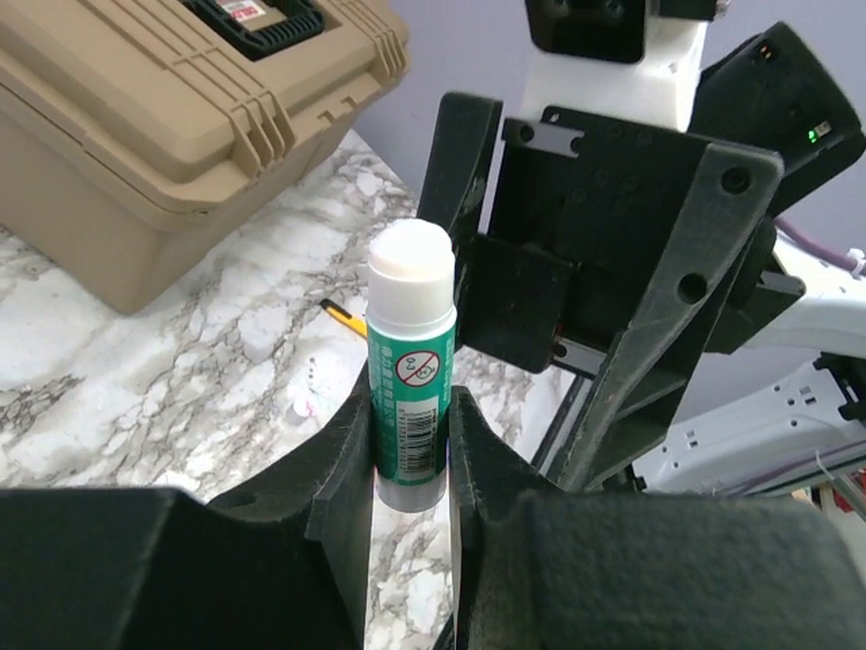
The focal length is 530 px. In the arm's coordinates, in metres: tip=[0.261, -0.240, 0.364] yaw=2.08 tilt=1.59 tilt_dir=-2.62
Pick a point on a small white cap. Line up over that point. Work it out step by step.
Small white cap: pixel (410, 278)
Going straight down, the gripper lands at: (156, 631)
Offset right in the picture ≈ -0.029 m (measured in the arm's xy plane; from this camera angle, the point appears right of the landing spot)
Offset up in the picture ≈ -0.008 m (measured in the arm's xy plane; from this camera angle, the point appears above the landing spot)
Picture right, in the arm's axes = (cos(yaw), sin(yaw)) = (cos(2.08), sin(2.08)) = (-0.487, 0.873)
Picture up, in the arm's axes = (-sin(yaw), cos(yaw)) = (-0.873, -0.487)
Move = offset right × picture right + offset up × picture up = -0.029 × (-0.487, 0.873) + (-0.008) × (-0.873, -0.487) = (0.021, -0.021) m
Goal = tip + move = (0.261, -0.240) + (0.021, -0.021) = (0.282, -0.261) m
Distance to move = √(0.021² + (-0.021)²) = 0.030 m
Lined up before moving (within 0.02 m)? 0.030 ≥ 0.02, so no
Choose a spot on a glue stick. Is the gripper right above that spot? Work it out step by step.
Glue stick: pixel (410, 308)
Going straight down, the gripper lands at: (156, 631)
Offset right in the picture ≈ -0.025 m (measured in the arm's xy plane; from this camera angle, the point appears right of the landing spot)
Offset up in the picture ≈ -0.010 m (measured in the arm's xy plane; from this camera angle, the point appears above the landing spot)
Picture right, in the arm's axes = (cos(yaw), sin(yaw)) = (cos(2.08), sin(2.08)) = (-0.487, 0.873)
Picture up, in the arm's axes = (-sin(yaw), cos(yaw)) = (-0.873, -0.487)
Move = offset right × picture right + offset up × picture up = -0.025 × (-0.487, 0.873) + (-0.010) × (-0.873, -0.487) = (0.021, -0.017) m
Goal = tip + move = (0.261, -0.240) + (0.021, -0.017) = (0.282, -0.257) m
Distance to move = √(0.021² + (-0.017)²) = 0.027 m
Lined up (within 0.02 m)? 0.027 ≥ 0.02, so no
